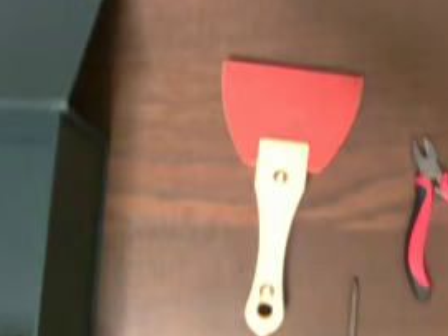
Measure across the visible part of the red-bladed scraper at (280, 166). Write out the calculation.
Real size ≈ 18.0 cm
Endpoints: (259, 334), (293, 68)
Apparent size = √((293 − 259)² + (334 − 68)²) = 268 px
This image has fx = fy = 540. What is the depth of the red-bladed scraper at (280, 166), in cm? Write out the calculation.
Depth = focal length × real size / apparent size = 540 × 18.0 / 268 = 36.3 cm
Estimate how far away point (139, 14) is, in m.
0.39
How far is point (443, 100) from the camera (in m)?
0.39
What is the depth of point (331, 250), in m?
0.37
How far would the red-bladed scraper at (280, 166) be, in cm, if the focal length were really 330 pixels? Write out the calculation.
Depth = focal length × real size / apparent size = 330 × 18.0 / 268 = 22.2 cm
